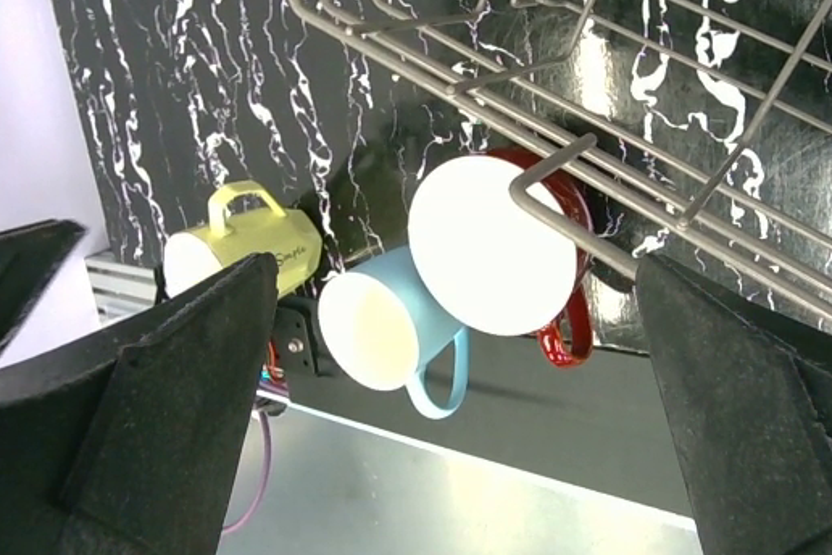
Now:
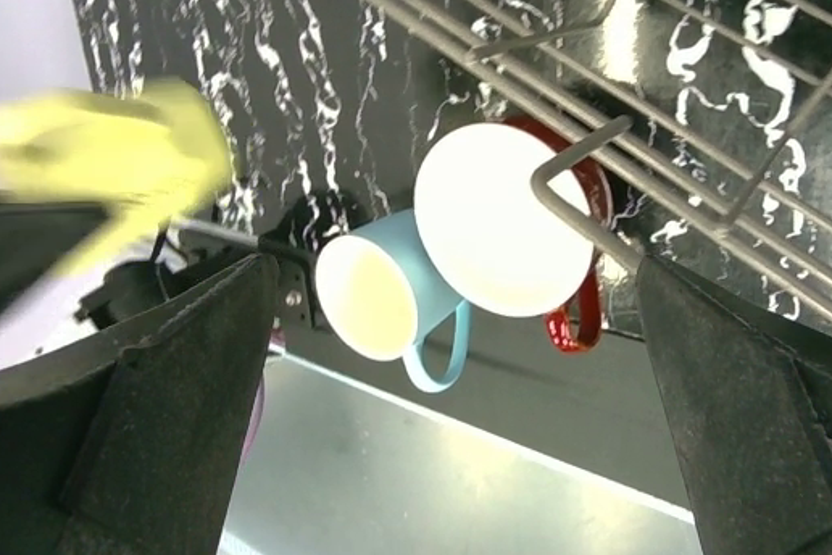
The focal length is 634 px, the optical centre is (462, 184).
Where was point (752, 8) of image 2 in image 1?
[701, 36]
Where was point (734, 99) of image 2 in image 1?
[694, 118]
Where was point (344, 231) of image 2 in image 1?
[341, 272]
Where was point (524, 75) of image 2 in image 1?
[503, 106]
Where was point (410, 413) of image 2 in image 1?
[417, 451]
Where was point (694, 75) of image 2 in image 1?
[656, 99]
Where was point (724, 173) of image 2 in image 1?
[693, 185]
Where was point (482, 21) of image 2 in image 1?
[461, 65]
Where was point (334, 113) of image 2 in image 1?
[326, 162]
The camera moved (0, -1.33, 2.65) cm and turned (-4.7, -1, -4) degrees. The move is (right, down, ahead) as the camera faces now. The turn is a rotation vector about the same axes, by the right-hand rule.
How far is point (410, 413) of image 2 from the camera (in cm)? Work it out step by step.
Match in image 1: (417, 451)
Lens distortion: small
Without the rotation = (417, 451) rotated by (4.7, 1, 4) degrees = (413, 388)
Disparity in y = 388 − 413 = -25 px
Pixels from centre = 388 − 184 = 204 px
Depth = (focal length × move down − pixels from centre × move ahead) / disparity = (634 × (-1.33) − 204 × 2.65) / (-25) = (-843.22 − 540.6) / (-25) = -1383.82 / (-25) = 55.4 cm
